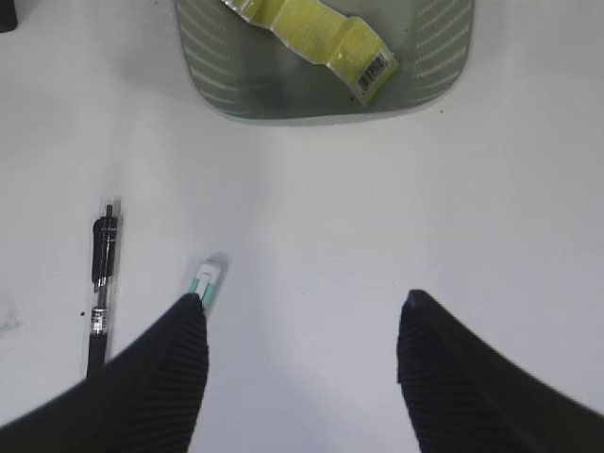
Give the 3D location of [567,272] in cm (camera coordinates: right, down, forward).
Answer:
(18.4, 4.4, 32.5)

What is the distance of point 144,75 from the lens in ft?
1.092

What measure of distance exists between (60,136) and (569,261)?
0.371 metres

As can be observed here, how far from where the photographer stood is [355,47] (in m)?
0.303

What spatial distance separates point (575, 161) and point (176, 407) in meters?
0.318

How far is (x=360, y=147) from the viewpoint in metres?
0.328

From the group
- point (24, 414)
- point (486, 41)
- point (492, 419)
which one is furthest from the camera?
point (24, 414)

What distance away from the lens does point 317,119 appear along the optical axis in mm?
228

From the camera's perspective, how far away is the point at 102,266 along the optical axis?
33.0cm

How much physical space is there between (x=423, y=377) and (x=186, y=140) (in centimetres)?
27.2

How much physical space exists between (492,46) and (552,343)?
0.211 meters

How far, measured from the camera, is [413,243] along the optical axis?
0.329 metres

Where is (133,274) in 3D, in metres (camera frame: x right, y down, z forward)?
(-0.124, 0.048, 0.339)

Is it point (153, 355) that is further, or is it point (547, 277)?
point (547, 277)

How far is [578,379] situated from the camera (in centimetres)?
32.8

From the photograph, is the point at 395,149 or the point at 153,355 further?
the point at 395,149

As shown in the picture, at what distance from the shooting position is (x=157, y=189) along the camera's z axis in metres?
0.336
